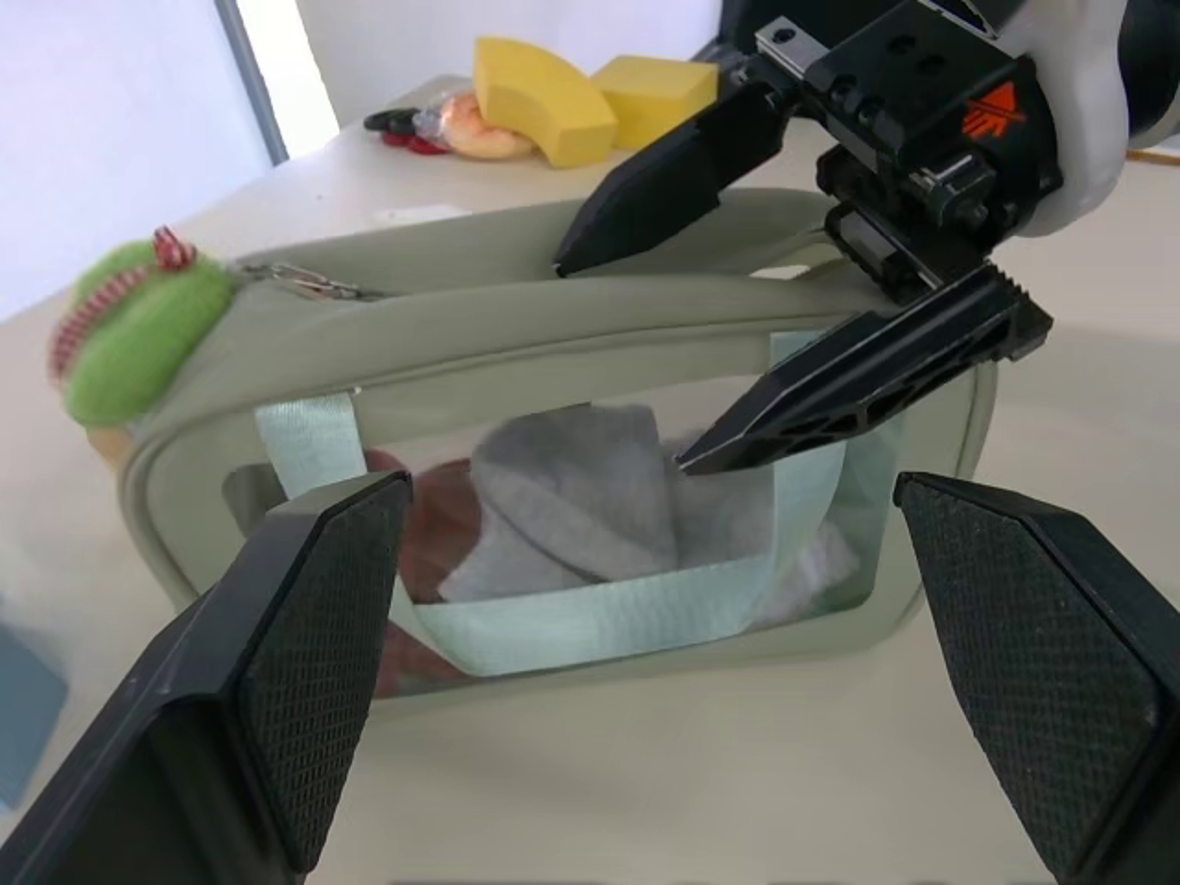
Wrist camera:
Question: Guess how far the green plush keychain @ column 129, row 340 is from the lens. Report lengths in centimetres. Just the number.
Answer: 19

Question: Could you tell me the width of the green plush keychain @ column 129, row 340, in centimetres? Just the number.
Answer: 6

